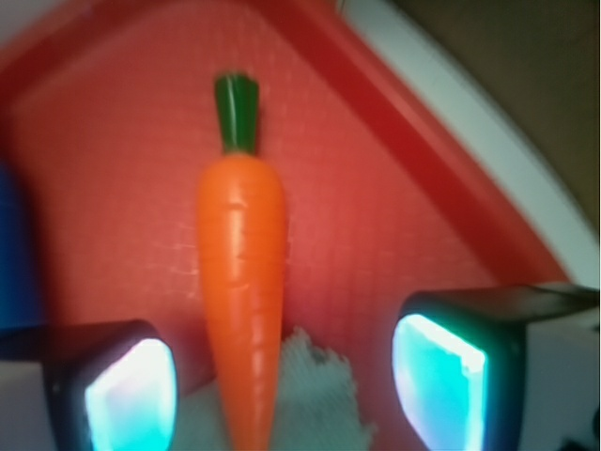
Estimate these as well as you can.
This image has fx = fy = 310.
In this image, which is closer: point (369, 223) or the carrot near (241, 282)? carrot near (241, 282)
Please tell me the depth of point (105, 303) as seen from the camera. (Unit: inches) 4.5
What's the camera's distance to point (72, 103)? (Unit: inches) 5.1
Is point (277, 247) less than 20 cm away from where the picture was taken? Yes
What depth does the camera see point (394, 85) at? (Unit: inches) 4.6
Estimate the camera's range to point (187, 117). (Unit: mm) 130
